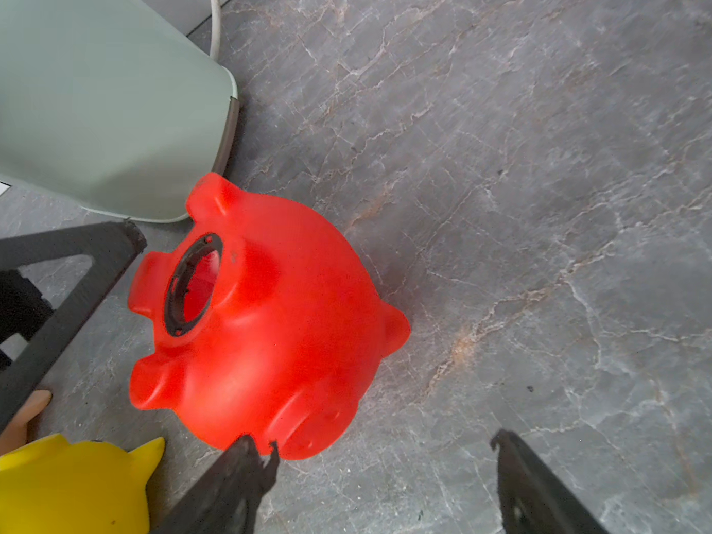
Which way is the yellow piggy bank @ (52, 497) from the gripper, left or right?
left
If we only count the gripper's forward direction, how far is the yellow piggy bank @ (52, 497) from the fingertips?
5.4cm
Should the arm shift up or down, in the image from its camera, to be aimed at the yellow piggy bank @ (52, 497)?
down
